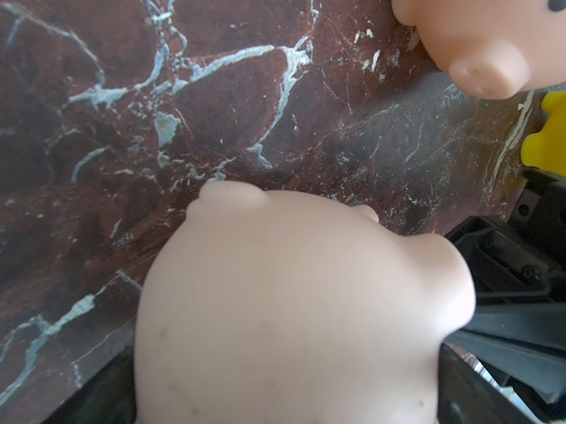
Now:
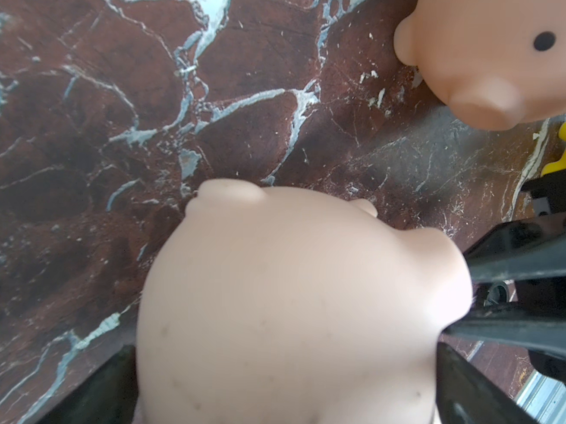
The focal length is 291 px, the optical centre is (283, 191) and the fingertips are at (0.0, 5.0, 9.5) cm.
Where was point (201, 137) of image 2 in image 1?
[180, 99]
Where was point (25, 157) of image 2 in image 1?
out of view
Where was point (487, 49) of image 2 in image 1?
[498, 7]
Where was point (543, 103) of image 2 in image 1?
[546, 71]
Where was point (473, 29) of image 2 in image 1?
out of view
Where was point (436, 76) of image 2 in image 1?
[437, 37]
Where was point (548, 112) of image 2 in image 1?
[549, 81]
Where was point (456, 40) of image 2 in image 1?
out of view
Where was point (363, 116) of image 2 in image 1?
[357, 79]
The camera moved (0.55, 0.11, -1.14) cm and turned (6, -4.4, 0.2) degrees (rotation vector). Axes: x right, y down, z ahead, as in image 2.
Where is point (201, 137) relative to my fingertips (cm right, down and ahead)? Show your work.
Same point in image 1: (180, 99)
Lens distortion: small
Corrected for the turn = (180, 99) rotated by (-6, 4.4, -0.2) degrees = (207, 134)
Parallax in x = 207 - 201 = 6 px, too small to triangulate
Depth by eye: about 14.5 cm
Right of the camera: about -4.1 cm
Down from the camera: about -2.5 cm
From the fingertips = (right, down, depth) - fingertips = (-4.1, -2.5, 14.5) - (0.0, 5.0, 9.5) = (-4.1, -7.5, 5.0) cm
Would closing now pinch that exact spot? no
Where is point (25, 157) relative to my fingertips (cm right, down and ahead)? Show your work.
Same point in image 1: out of view, so can't triangulate
Depth by eye: about 11.8 cm
Right of the camera = (x - centre x) * depth / focal length = (25 - 283) * 11.8 / 291 = -10.5 cm
Down from the camera = (y - centre y) * depth / focal length = (157 - 191) * 11.8 / 291 = -1.4 cm
From the fingertips = (right, down, depth) - fingertips = (-10.5, -1.4, 11.8) - (0.0, 5.0, 9.5) = (-10.5, -6.4, 2.3) cm
Would closing now pinch that exact spot? no
